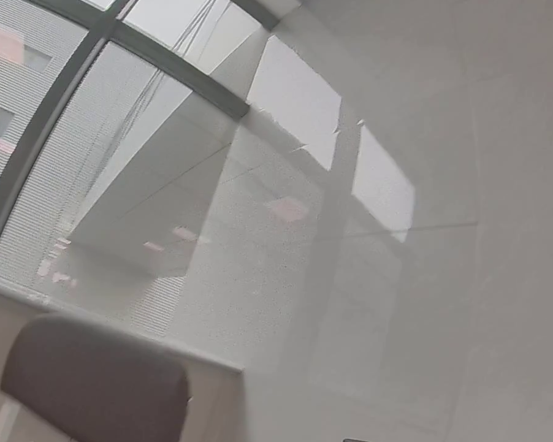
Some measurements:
(1) Which is closer to where the photo was taken from, pixel 52,28 or pixel 314,328?
Solution: Pixel 314,328.
(2) checking depth order, pixel 16,221 or pixel 77,167 nearer the camera?
Solution: Pixel 16,221.
(3) How far back from the lens is pixel 305,99?
Solution: 1.32 metres.
(4) Pixel 155,132 or pixel 324,232: which one is nearer the camera?
Solution: Pixel 324,232.
(5) Based on this photo, what's the distance between pixel 77,167 and pixel 155,132?
Solution: 0.39 metres.
